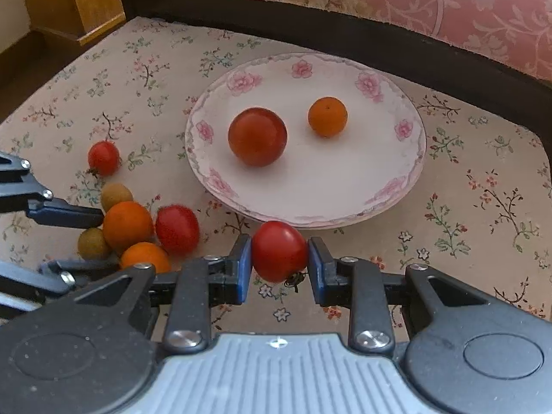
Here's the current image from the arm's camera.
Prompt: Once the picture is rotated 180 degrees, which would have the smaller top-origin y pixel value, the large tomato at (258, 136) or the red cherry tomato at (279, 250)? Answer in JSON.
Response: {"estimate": "the red cherry tomato"}

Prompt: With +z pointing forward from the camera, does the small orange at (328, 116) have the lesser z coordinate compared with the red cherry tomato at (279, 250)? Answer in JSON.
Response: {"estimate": "no"}

